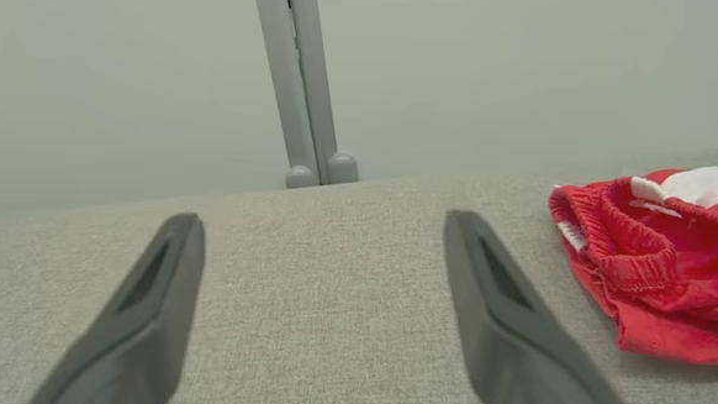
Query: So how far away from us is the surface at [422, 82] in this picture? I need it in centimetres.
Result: 76.0
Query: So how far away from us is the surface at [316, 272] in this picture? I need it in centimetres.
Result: 36.3
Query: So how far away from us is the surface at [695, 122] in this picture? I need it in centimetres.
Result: 79.4
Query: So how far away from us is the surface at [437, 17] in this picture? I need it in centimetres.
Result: 72.2
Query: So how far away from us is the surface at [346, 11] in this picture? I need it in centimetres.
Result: 71.5
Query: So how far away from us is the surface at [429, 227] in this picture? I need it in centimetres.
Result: 39.9
